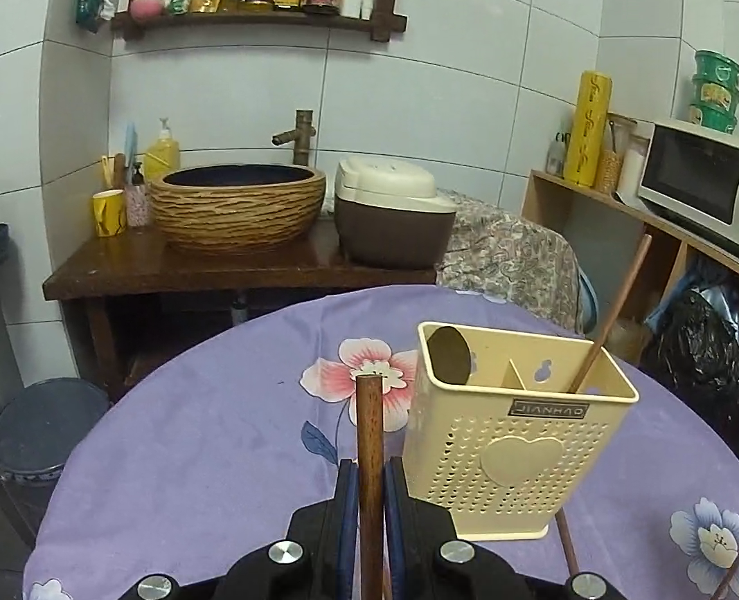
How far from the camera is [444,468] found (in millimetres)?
249

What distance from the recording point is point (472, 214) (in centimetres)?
96.0

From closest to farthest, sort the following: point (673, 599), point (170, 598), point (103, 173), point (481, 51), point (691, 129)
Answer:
point (170, 598) → point (673, 599) → point (691, 129) → point (103, 173) → point (481, 51)

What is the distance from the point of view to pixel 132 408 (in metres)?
0.374

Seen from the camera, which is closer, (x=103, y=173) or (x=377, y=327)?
(x=377, y=327)

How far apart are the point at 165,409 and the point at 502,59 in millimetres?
1284

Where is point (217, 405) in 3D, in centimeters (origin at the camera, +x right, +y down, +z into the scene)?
(-15.3, 10.2, 39.7)

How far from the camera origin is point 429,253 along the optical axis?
0.823 m

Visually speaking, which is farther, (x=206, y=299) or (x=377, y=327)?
(x=206, y=299)

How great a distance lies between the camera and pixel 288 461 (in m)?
0.344

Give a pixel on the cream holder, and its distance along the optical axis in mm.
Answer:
(516, 452), 241 mm

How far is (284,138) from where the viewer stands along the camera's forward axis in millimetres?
974

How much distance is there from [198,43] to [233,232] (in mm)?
624

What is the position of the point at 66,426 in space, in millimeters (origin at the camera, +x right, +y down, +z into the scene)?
(-590, 221, 644)

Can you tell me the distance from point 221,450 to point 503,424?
0.810 feet

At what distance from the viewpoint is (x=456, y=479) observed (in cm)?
25.4

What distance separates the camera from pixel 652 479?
0.353 meters

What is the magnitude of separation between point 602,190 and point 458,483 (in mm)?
1148
